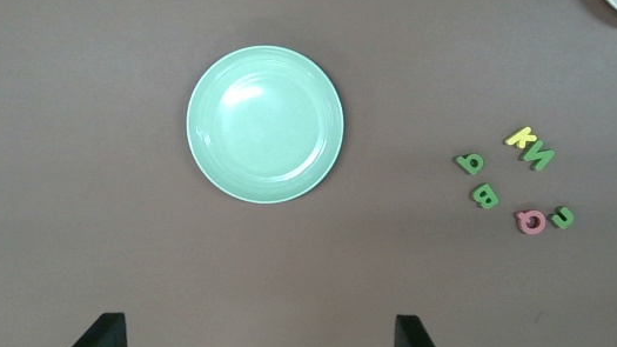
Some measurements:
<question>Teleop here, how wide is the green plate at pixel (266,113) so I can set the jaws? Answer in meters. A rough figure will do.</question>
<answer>Around 0.20 meters</answer>
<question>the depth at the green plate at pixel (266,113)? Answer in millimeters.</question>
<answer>Around 597 millimeters</answer>
